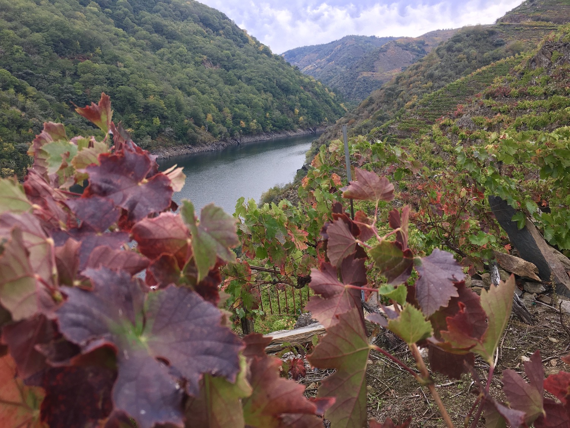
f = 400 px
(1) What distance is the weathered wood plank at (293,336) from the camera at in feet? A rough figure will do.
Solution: about 11 feet
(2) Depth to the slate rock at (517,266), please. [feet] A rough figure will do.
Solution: about 11 feet
